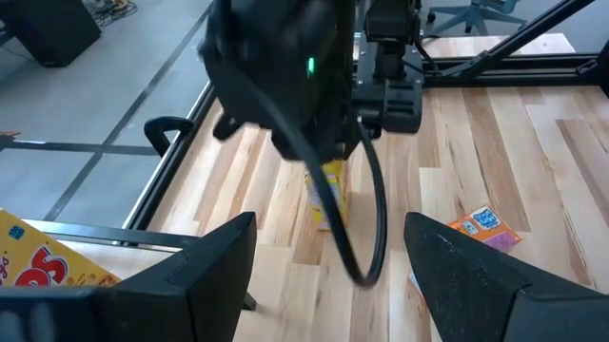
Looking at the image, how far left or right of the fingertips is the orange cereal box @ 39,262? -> 173 mm to the left.
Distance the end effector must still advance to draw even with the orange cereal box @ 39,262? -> 59 mm.
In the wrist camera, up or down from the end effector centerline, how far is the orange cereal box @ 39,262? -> 59 mm down.
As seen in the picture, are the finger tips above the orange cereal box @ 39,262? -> Yes.
